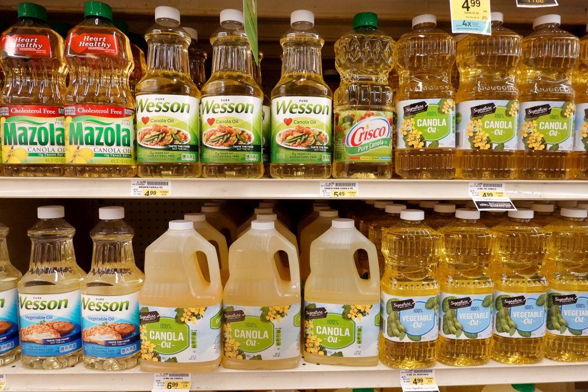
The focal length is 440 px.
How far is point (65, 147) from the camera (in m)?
0.704
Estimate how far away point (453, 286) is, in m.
0.744
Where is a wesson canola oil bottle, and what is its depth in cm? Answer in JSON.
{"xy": [168, 103], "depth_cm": 68.7}
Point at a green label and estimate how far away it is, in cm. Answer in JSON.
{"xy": [167, 128], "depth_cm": 68.7}
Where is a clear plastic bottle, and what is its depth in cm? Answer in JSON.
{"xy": [487, 104], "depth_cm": 71.9}
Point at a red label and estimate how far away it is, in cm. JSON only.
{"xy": [93, 43], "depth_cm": 70.5}
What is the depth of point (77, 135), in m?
0.680
